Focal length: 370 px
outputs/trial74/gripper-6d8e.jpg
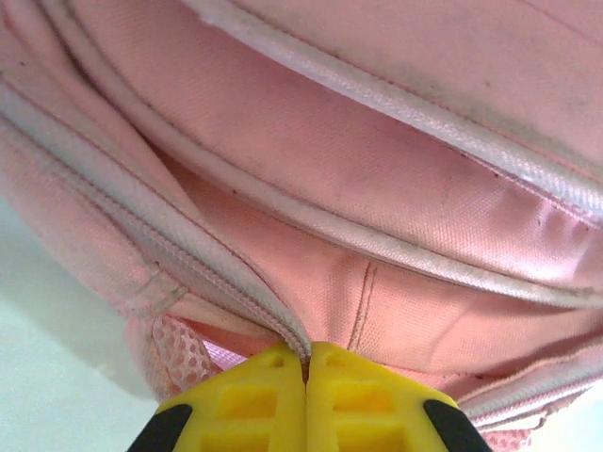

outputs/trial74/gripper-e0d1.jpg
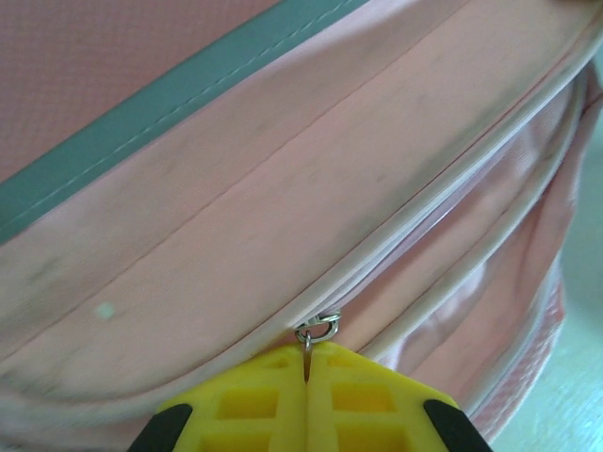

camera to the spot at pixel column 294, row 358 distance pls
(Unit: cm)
8 cm
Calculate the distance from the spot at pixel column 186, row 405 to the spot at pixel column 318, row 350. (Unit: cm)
3 cm
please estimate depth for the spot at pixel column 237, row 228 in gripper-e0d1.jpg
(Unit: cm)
10 cm
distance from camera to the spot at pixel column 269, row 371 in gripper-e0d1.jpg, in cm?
8 cm
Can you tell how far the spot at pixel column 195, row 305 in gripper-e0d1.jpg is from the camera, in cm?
9 cm
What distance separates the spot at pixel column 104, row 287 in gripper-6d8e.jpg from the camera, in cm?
10 cm
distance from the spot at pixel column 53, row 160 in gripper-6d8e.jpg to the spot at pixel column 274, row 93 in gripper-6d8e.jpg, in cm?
6 cm
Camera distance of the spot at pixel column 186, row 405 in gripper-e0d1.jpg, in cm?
6 cm
